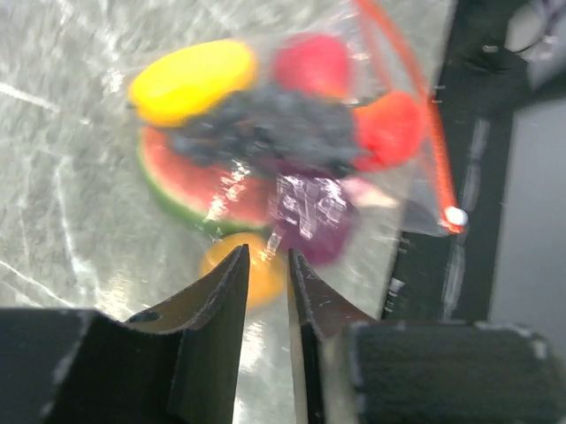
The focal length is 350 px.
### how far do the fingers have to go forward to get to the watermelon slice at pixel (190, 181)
11.0 centimetres.

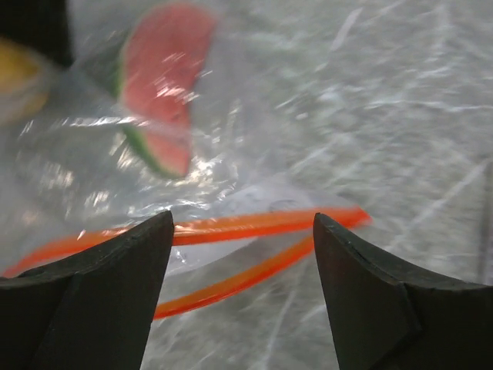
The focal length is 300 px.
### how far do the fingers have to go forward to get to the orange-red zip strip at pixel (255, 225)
4.9 centimetres.

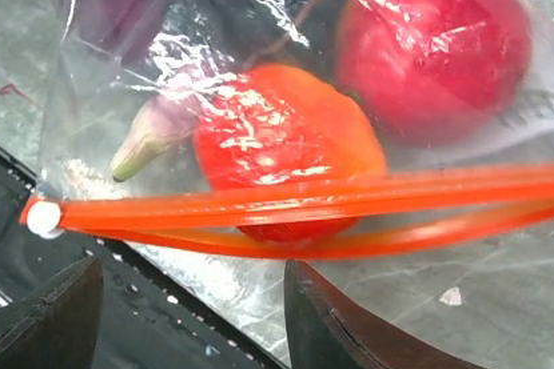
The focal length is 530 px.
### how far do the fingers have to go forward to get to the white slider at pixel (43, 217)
6.2 centimetres.

